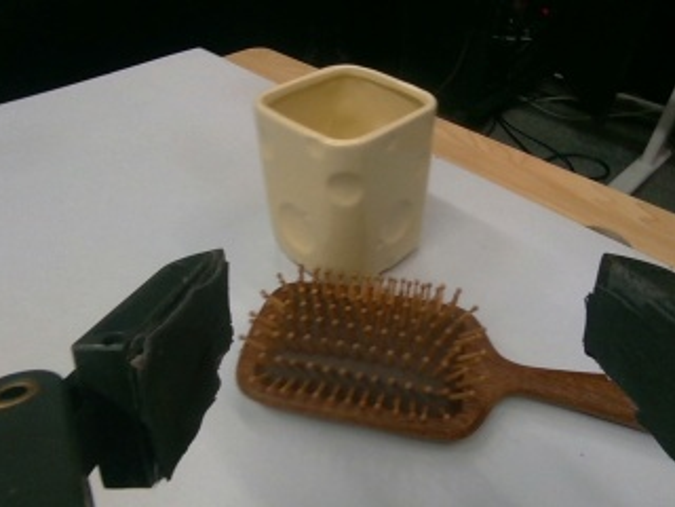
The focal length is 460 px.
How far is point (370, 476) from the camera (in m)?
0.209
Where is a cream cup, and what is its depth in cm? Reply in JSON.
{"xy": [349, 167], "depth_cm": 22.5}
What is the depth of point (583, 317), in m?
0.282
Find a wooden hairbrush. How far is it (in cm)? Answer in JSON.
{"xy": [380, 353], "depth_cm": 22.3}
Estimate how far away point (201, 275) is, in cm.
8.2
